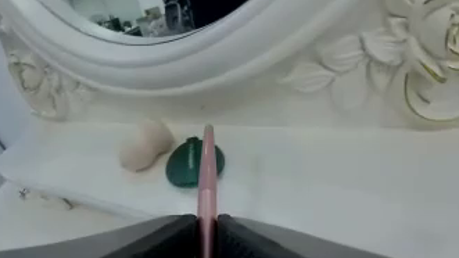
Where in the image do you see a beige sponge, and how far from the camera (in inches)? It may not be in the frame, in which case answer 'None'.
(147, 143), 7.5in
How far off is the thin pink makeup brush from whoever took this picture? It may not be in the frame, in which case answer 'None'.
About 5.0in.
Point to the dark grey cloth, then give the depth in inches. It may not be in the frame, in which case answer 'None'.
None
